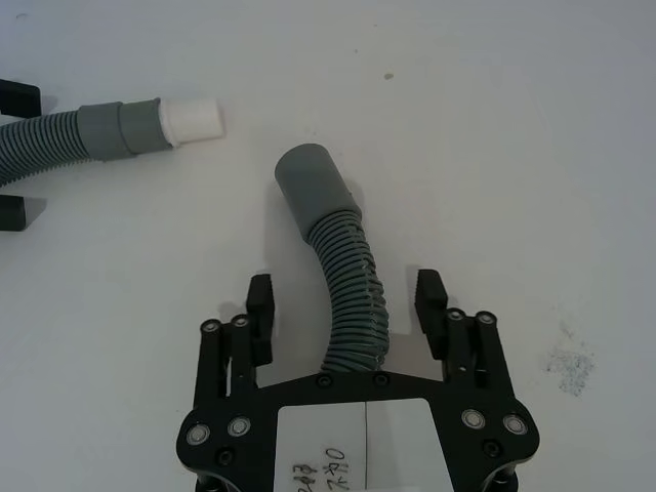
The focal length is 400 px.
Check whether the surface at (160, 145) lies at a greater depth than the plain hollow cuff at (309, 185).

Yes

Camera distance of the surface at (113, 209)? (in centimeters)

19.2 cm

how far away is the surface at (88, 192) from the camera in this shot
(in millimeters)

196 mm

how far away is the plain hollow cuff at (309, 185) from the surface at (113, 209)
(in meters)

0.098 m

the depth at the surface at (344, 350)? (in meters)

0.154 m

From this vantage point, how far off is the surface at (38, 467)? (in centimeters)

14.9 cm

